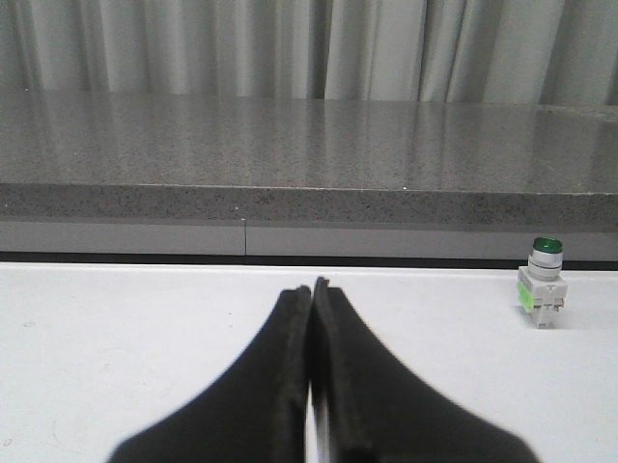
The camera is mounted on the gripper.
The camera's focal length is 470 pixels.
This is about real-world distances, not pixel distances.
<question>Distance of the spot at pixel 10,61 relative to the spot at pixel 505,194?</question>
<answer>107.6 cm.</answer>
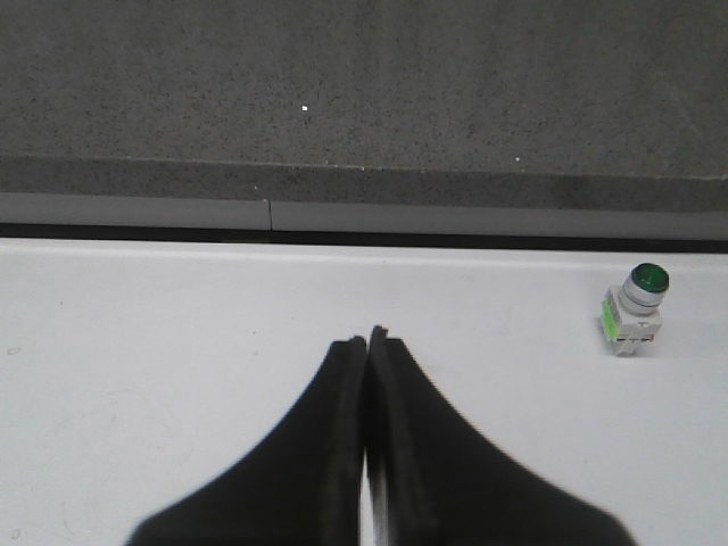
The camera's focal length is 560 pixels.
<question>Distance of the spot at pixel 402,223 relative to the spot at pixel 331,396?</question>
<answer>42.0 cm.</answer>
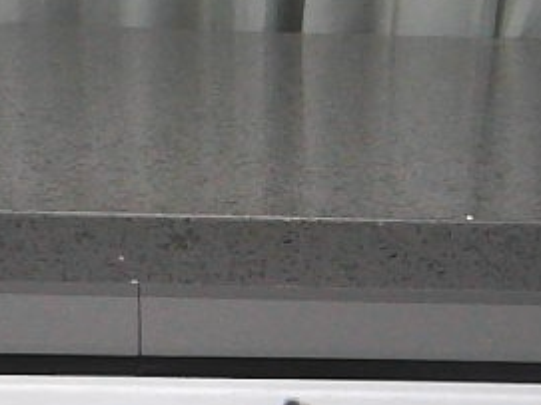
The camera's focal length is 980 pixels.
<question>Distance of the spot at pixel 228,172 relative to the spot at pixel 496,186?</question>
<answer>15.6 cm.</answer>
